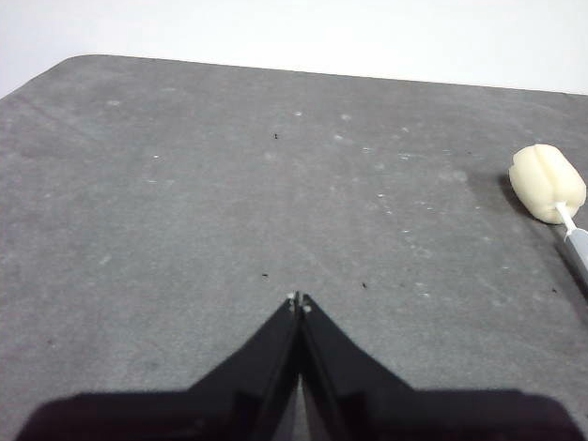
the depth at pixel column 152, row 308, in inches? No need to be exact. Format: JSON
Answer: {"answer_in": 11}
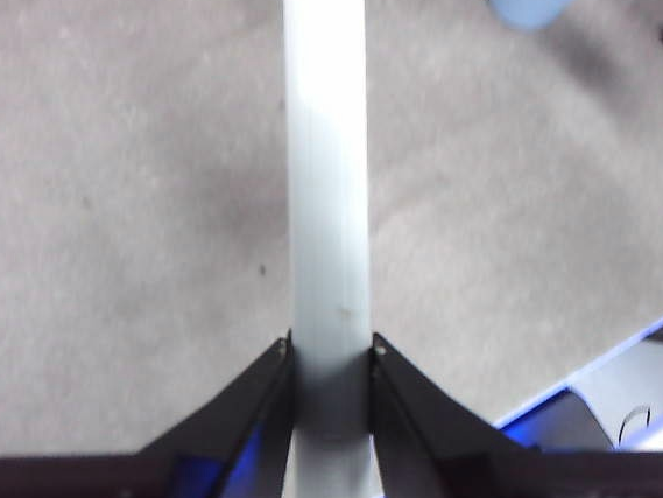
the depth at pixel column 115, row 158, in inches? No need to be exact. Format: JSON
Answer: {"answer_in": 14}
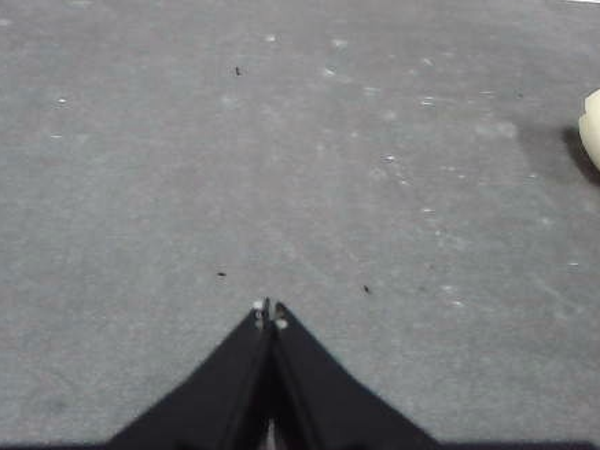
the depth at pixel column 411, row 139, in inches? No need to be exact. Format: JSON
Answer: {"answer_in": 17}
